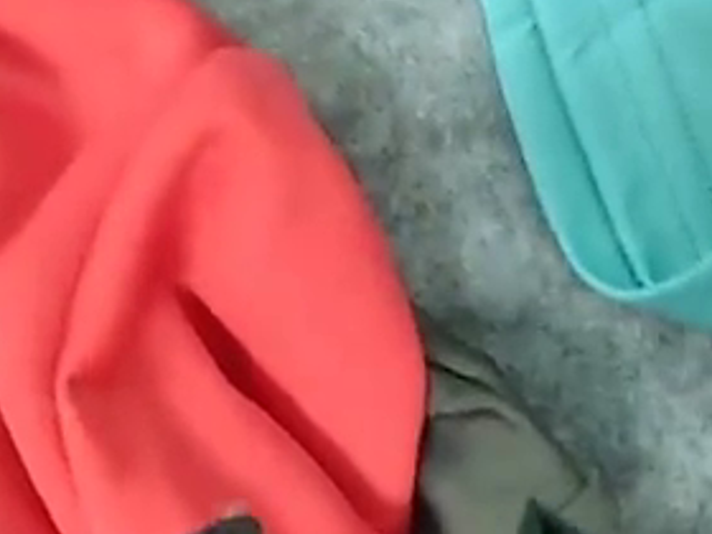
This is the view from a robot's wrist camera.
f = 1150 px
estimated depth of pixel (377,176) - 8.2 in
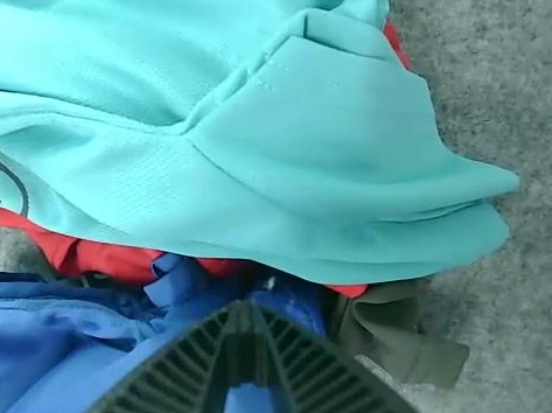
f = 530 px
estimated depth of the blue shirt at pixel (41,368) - 8.9 in
